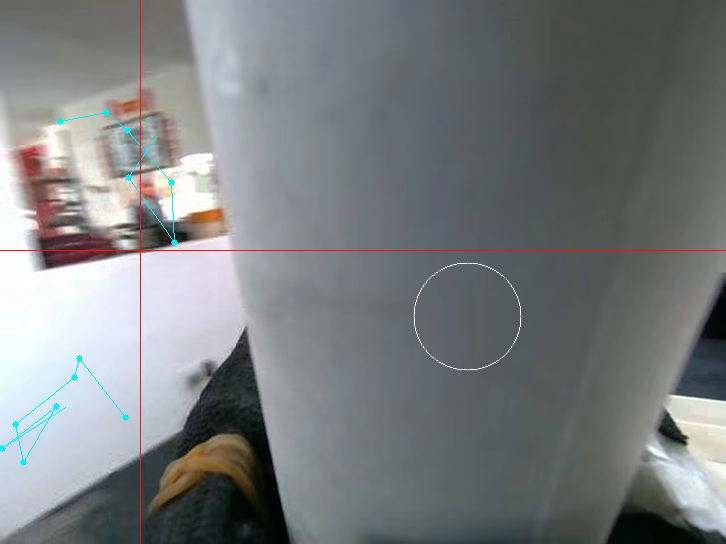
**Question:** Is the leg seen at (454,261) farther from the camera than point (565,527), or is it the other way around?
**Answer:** Point (565,527) lies farther out.

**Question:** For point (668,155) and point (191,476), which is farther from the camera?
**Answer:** Point (191,476) lies farther out.

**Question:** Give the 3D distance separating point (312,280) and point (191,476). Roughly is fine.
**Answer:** 4cm or so.

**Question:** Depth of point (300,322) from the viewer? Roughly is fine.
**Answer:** It's roughly 5cm from the lens.

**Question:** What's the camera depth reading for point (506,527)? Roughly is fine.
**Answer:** Around 6cm.

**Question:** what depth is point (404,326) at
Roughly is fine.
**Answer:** Around 5cm.

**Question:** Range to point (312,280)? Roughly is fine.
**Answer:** That's 5cm.

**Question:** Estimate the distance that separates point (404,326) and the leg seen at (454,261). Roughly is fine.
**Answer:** Around 1cm.

